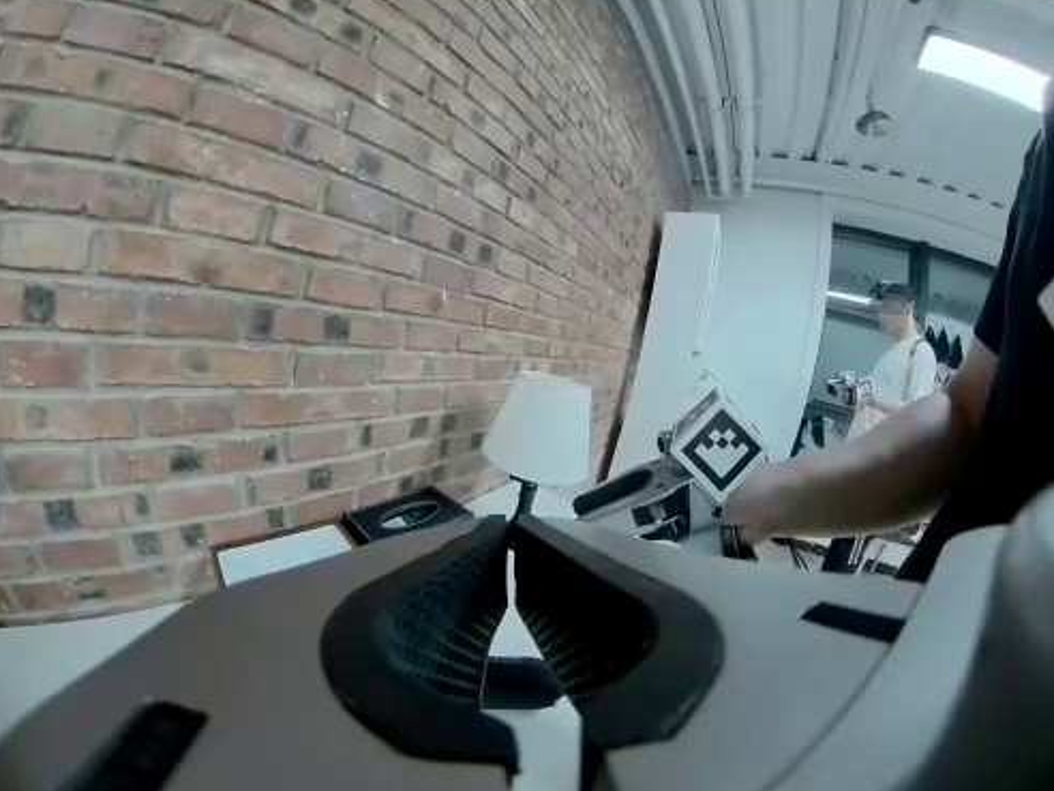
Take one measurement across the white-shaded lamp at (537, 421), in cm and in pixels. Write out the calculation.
Actual size ≈ 20.9 cm
Edge pixels: (537, 371), (537, 487)
Apparent size = 487 − 371 = 116 px
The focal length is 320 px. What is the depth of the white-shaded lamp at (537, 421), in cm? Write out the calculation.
Distance from the camera = focal length × actual size / apparent size = 320 × 20.9 / 116 = 57.7 cm
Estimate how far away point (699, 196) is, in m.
2.33
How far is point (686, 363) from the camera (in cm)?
141.9
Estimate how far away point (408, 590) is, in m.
0.06
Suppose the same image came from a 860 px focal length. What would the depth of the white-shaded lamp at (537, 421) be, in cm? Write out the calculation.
Distance from the camera = focal length × actual size / apparent size = 860 × 20.9 / 116 = 154.9 cm
